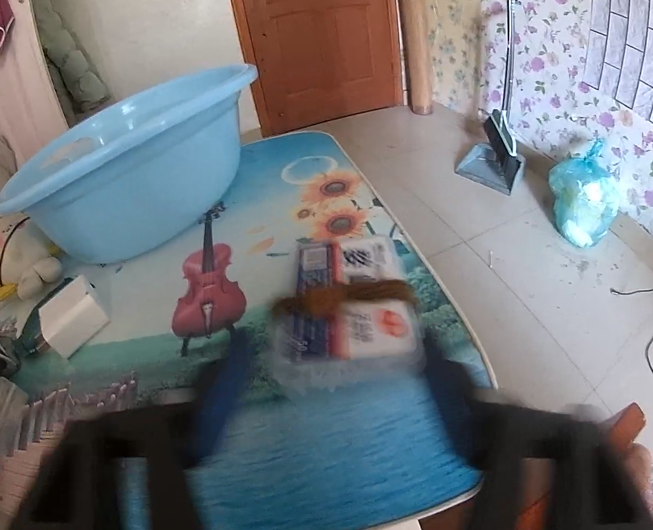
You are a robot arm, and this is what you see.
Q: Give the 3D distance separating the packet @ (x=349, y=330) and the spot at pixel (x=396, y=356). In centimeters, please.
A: 1.9
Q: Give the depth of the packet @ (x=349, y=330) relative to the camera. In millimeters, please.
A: 111
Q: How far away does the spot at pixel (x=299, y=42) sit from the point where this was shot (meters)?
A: 1.365
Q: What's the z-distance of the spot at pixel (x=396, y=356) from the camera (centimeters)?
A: 10.1
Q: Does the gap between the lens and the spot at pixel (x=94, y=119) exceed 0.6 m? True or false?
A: False
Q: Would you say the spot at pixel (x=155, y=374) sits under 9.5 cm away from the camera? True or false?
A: False
